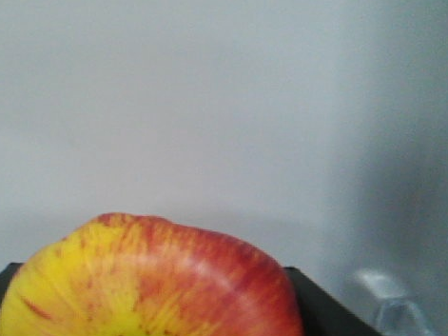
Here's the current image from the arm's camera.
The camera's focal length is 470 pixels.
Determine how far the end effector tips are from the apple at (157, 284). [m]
0.033 metres
